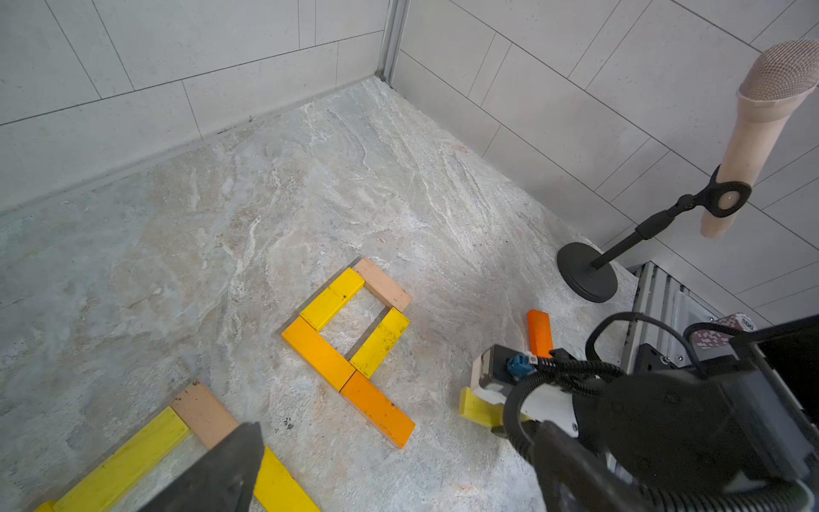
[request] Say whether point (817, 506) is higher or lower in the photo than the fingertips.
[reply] lower
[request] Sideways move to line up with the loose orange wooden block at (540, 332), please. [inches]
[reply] 8.3 in right
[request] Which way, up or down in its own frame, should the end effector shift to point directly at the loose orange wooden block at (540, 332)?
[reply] down
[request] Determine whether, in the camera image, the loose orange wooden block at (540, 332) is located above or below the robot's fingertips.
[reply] above
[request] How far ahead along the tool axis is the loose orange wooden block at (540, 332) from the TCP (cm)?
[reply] approximately 27.4 cm
